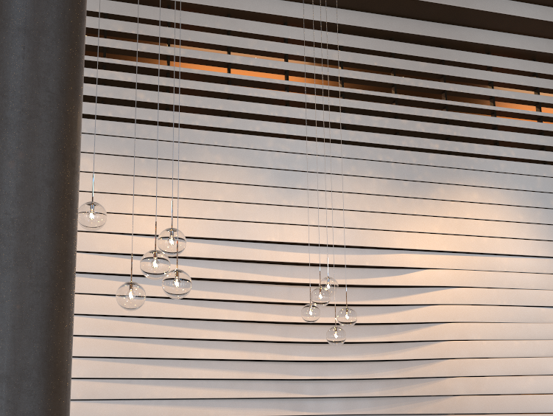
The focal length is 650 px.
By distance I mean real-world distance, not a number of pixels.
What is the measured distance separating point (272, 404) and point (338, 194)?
2187 millimetres

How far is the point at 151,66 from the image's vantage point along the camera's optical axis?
6309 millimetres

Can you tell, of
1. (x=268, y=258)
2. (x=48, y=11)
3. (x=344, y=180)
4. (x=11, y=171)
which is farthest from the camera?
(x=344, y=180)

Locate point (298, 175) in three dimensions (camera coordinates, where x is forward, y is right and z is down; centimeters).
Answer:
(637, 21, -30)

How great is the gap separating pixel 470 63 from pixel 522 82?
67 cm

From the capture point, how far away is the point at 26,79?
87.2 inches

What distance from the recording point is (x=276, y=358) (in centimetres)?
624

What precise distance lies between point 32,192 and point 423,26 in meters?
5.93

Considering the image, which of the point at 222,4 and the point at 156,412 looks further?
the point at 222,4

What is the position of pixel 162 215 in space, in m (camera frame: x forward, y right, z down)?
(5.89, -1.03, 0.07)

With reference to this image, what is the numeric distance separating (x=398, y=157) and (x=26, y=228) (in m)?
5.12

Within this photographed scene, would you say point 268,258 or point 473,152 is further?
point 473,152

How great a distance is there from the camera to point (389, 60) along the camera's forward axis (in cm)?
712

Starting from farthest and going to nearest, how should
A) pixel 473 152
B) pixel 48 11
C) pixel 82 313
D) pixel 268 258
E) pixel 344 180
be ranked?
pixel 473 152, pixel 344 180, pixel 268 258, pixel 82 313, pixel 48 11

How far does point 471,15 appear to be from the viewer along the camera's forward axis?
23.6 feet

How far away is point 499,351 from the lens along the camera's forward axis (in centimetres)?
634

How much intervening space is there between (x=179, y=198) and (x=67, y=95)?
374 centimetres

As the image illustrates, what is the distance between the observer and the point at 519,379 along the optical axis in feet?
20.1

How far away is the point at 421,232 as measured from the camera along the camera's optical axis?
661cm

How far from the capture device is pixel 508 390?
6126 millimetres

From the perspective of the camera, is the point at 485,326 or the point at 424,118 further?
the point at 424,118

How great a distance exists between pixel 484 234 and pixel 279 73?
2.69 metres

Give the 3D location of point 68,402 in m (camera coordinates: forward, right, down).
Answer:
(2.09, -0.69, 0.64)
